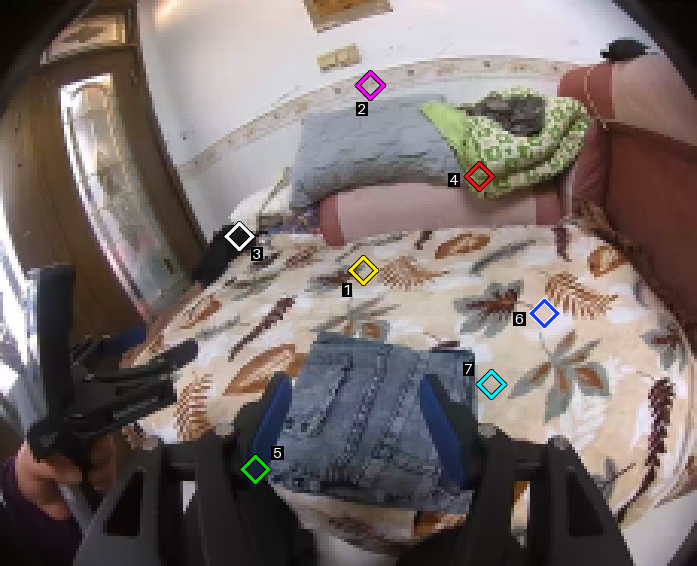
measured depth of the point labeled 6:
36.7 cm
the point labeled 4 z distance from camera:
57.6 cm
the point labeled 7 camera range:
30.5 cm
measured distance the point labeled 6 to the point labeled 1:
42.9 cm
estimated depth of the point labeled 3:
97.6 cm
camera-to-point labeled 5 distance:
6.8 cm
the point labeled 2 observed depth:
76.1 cm
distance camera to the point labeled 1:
66.1 cm
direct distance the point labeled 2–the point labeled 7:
106.2 cm
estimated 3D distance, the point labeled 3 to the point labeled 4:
87.9 cm
